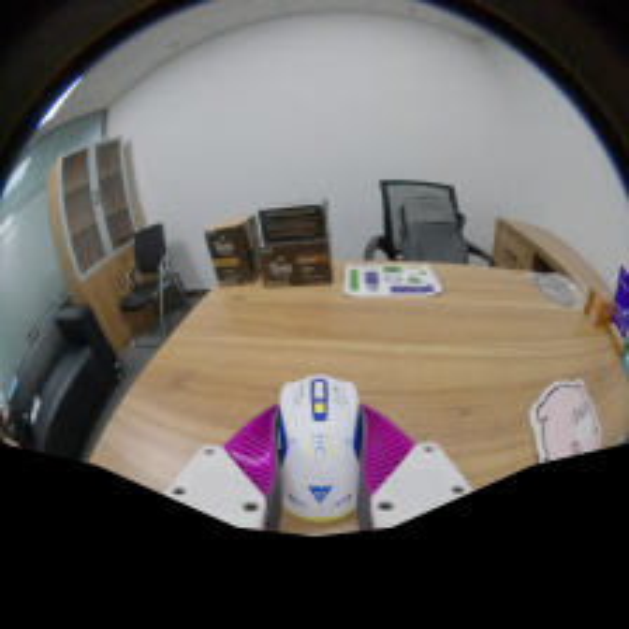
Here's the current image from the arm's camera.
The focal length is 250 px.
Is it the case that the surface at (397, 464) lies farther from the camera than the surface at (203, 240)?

No

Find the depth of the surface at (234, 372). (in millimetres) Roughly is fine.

The surface at (234, 372) sits about 340 mm away.

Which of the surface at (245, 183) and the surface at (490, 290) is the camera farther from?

That's the surface at (245, 183).

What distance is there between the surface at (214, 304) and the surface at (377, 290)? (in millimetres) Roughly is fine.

348 mm or so.

